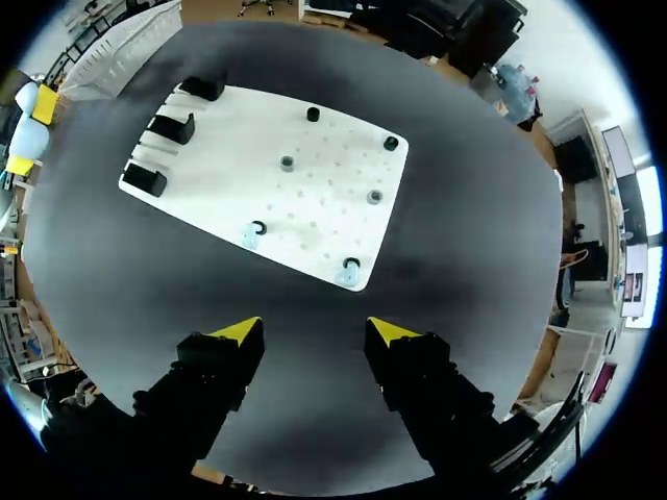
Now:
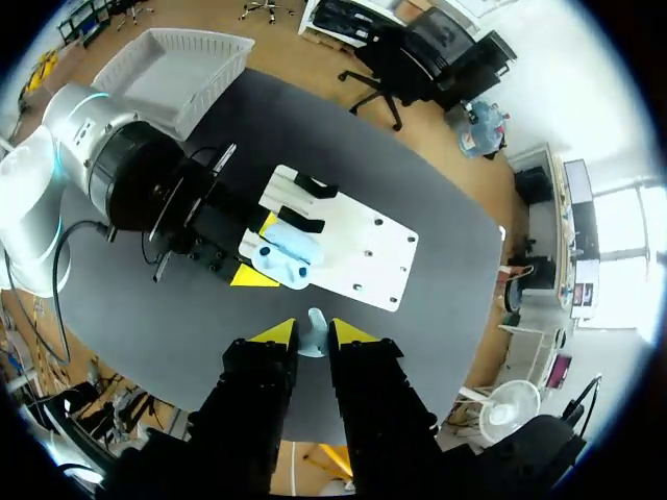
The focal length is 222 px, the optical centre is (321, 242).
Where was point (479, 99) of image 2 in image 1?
[503, 62]
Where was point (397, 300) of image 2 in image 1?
[362, 265]
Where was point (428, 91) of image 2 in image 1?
[442, 47]
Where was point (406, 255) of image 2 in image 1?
[383, 174]
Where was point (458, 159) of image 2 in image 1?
hidden
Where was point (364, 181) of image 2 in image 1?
[296, 75]
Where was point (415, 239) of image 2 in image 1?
[399, 144]
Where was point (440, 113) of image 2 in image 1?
[465, 80]
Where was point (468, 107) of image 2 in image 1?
[493, 71]
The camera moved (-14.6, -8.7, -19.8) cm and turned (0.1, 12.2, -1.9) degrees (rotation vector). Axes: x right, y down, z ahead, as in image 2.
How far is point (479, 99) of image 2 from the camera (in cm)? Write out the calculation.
In image 1: (503, 62)
Lens distortion: too large to triangulate
Depth by eye: about 135.1 cm
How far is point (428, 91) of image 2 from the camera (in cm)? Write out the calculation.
In image 1: (442, 47)
Lens distortion: too large to triangulate
Depth by eye: about 98.5 cm
